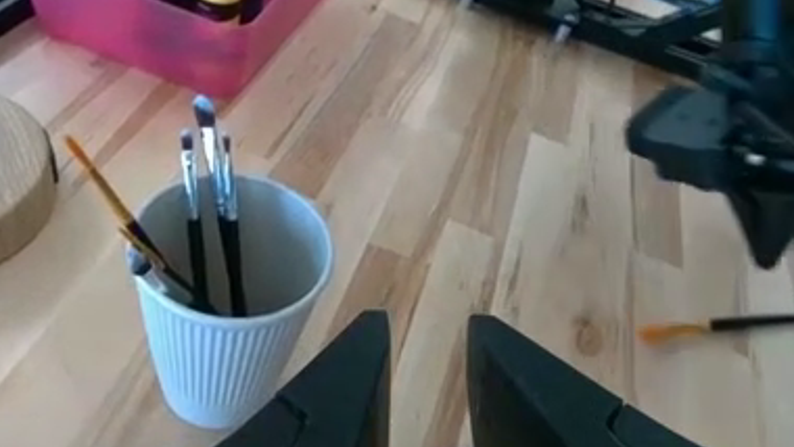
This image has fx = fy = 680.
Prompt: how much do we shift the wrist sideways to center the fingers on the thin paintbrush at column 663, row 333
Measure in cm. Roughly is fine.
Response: right 18 cm

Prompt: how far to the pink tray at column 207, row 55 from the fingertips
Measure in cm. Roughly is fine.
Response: roughly 43 cm

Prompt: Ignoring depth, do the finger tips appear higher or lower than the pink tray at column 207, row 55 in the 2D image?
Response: lower

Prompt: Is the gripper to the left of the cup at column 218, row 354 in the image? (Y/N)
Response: N

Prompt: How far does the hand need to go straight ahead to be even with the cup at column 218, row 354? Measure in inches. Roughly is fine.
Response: roughly 6 in

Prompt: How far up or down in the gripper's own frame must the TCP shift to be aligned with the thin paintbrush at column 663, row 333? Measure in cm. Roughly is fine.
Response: down 16 cm

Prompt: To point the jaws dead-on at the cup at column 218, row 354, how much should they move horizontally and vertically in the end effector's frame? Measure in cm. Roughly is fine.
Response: left 7 cm; down 8 cm

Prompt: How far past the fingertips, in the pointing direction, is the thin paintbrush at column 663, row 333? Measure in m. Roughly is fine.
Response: roughly 0.30 m

